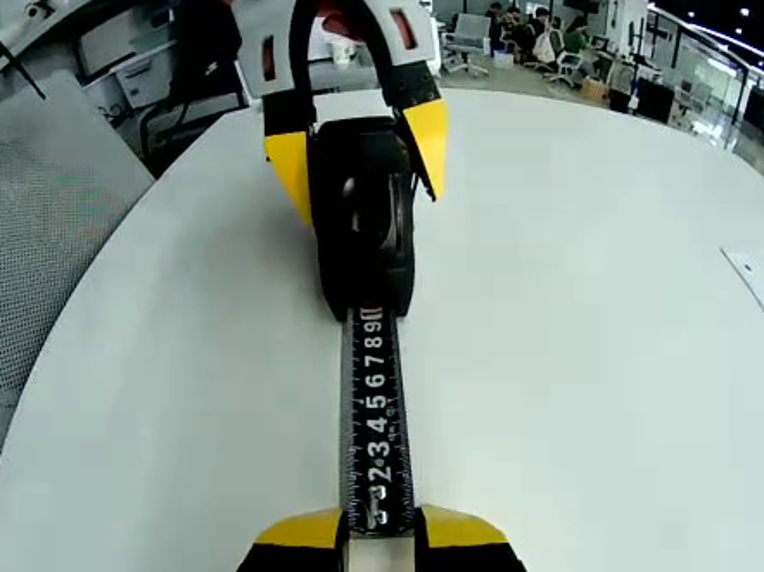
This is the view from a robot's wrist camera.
From the image, the width of the numbered blade @ (377, 483) is estimated at 2.3 cm.
The camera is separated from the numbered blade @ (377, 483) by 11.5 cm.
